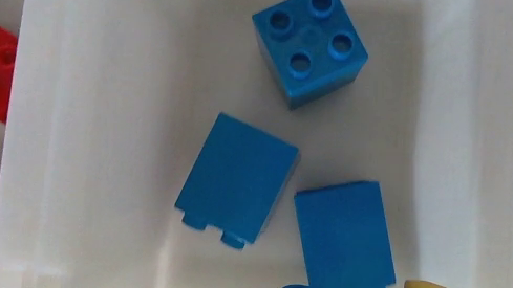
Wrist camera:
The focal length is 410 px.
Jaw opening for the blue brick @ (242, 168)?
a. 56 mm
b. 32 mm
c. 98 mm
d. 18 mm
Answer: b. 32 mm
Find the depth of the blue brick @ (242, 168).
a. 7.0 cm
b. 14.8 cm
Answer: b. 14.8 cm
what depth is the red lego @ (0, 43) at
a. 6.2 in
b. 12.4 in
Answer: a. 6.2 in
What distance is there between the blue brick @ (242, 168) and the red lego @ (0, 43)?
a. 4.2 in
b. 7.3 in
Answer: a. 4.2 in
